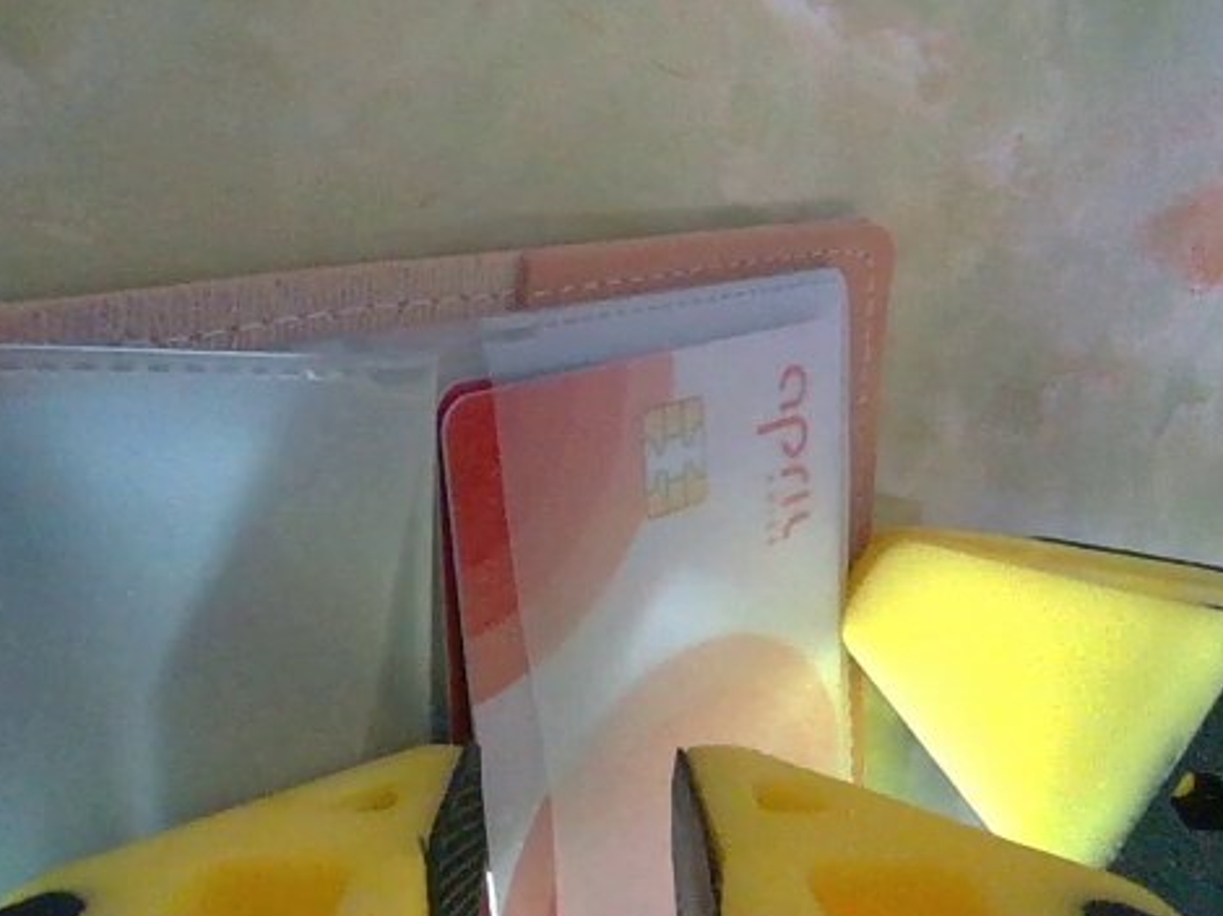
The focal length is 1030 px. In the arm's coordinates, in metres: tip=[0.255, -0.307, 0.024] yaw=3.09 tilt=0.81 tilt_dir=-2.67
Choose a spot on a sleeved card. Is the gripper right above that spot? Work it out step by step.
Sleeved card: pixel (641, 542)
Spot straight below the gripper: (530, 709)
Offset right in the picture ≈ 0.014 m
Offset up in the picture ≈ 0.015 m
Picture right, in the arm's axes = (cos(yaw), sin(yaw)) = (cos(3.09), sin(3.09)) = (-0.999, 0.052)
Picture up, in the arm's axes = (-sin(yaw), cos(yaw)) = (-0.052, -0.999)
Move = offset right * picture right + offset up * picture up = 0.014 * (-0.999, 0.052) + 0.015 * (-0.052, -0.999) = (-0.015, -0.014) m
Goal = tip + move = (0.255, -0.307) + (-0.015, -0.014) = (0.240, -0.321) m
Length of the move = sqrt((-0.015)^2 + (-0.014)^2) = 0.021 m
Lined up (within 0.02 m)? 0.021 >= 0.02, so no
